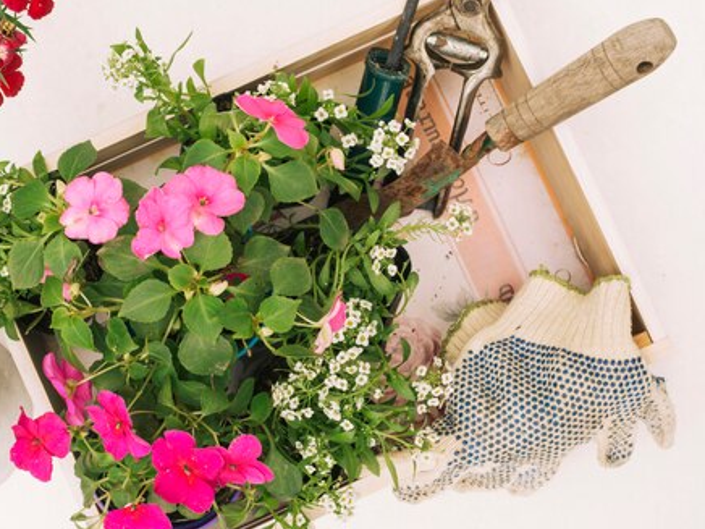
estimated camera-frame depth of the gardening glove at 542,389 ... 31.8 inches.
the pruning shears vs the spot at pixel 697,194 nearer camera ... The pruning shears.
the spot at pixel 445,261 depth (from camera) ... 33.4 inches.
